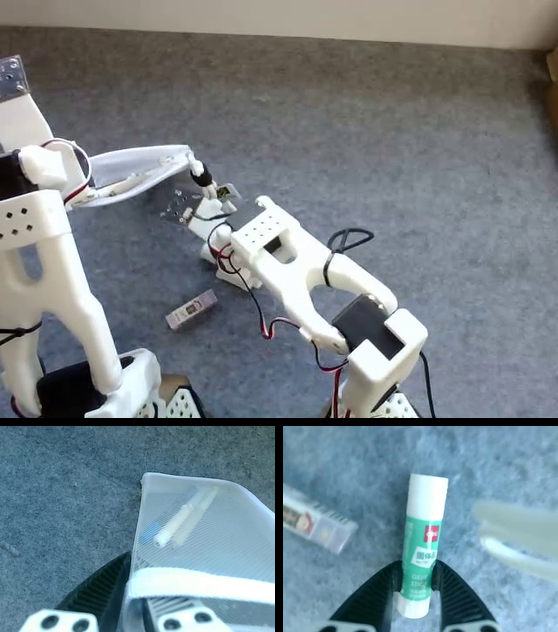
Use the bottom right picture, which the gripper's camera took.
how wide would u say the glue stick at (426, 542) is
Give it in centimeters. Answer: 1.9 centimeters.
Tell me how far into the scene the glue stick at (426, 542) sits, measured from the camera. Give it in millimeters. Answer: 101 millimeters.
